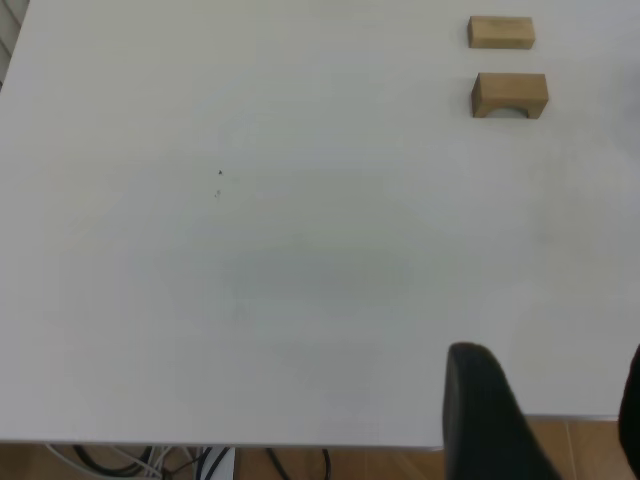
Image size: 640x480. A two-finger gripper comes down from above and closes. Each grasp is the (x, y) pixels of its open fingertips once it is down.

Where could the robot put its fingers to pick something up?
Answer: [[459, 99], [553, 108]]

